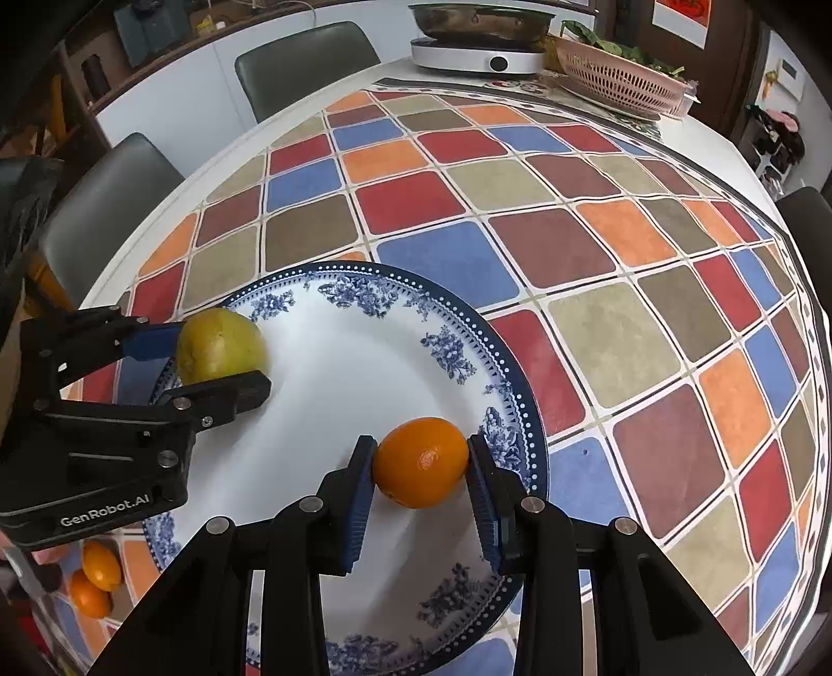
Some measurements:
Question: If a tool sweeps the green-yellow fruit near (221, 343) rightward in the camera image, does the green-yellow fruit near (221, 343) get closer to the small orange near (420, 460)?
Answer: yes

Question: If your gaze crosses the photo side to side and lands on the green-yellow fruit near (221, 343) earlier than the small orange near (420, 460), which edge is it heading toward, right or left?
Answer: right

